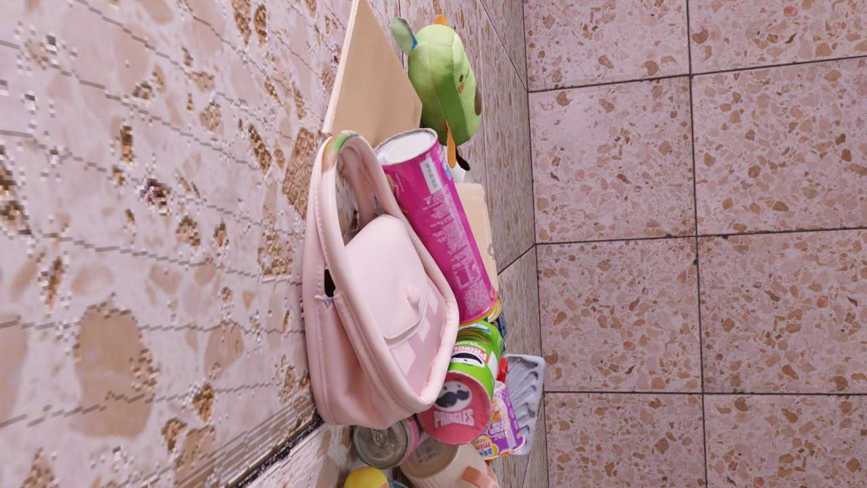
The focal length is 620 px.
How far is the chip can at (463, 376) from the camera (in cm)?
68.2
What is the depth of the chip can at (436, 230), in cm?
65.3
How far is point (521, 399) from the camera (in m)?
1.050
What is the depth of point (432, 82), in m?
0.789
